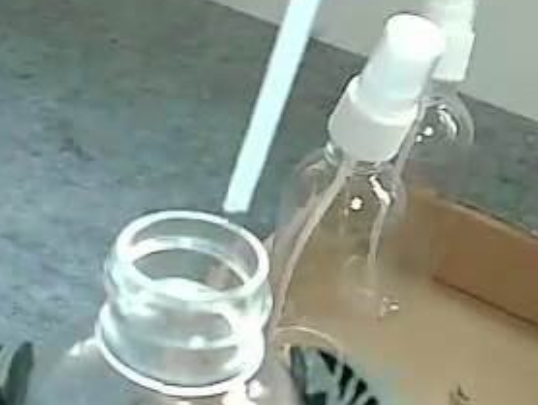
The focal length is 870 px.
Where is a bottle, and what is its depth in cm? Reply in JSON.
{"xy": [345, 202], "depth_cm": 27.7}
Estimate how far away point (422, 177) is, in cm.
32.0
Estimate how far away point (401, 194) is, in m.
0.285
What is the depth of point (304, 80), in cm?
51.0
